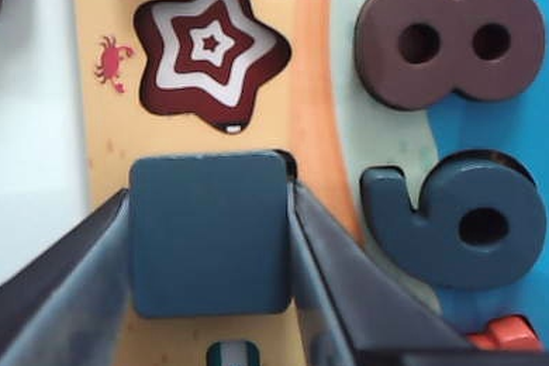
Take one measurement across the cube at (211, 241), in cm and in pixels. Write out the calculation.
Actual size: about 2.9 cm
Endpoints: (211, 155), (211, 316)
Apparent size = 316 - 155 = 161 px
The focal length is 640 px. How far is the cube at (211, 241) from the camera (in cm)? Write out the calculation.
Distance from the camera = focal length * actual size / apparent size = 640 * 2.9 / 161 = 11.5 cm
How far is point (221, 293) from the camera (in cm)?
11.7
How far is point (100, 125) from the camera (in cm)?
13.5
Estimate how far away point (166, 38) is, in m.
0.14
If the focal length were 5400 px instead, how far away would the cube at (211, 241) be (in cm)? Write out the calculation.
Distance from the camera = focal length * actual size / apparent size = 5400 * 2.9 / 161 = 97.3 cm
